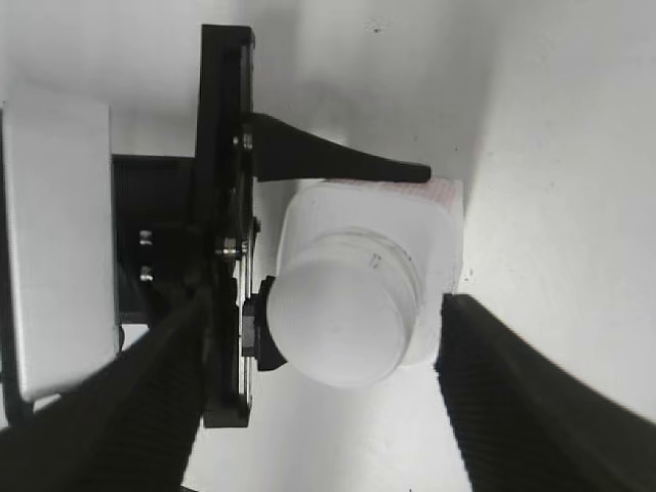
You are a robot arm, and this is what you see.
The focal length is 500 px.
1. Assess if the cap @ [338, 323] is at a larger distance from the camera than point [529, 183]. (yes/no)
no
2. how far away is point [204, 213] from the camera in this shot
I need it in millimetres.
175 millimetres
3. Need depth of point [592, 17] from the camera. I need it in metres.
0.207 metres
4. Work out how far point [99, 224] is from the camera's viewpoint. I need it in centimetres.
11.5 centimetres
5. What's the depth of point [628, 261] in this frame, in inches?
8.9 inches
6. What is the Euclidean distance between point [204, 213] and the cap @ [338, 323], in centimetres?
6.9 centimetres
